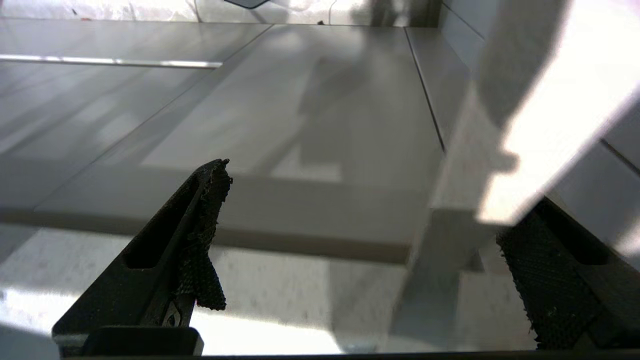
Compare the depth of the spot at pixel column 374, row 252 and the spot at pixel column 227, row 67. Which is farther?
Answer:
I'd go with the spot at pixel column 227, row 67.
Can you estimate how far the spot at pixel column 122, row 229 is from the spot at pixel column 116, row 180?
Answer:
Roughly 6 centimeters.
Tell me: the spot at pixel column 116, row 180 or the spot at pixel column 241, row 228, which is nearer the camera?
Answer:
It's the spot at pixel column 241, row 228.
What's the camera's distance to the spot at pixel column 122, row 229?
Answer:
I'd say 21 centimeters.
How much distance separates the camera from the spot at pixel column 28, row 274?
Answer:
The depth is 15 centimeters.
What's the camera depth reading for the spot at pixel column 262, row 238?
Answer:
About 20 centimeters.
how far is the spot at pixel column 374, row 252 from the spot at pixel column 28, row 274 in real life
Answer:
It's about 18 centimeters.
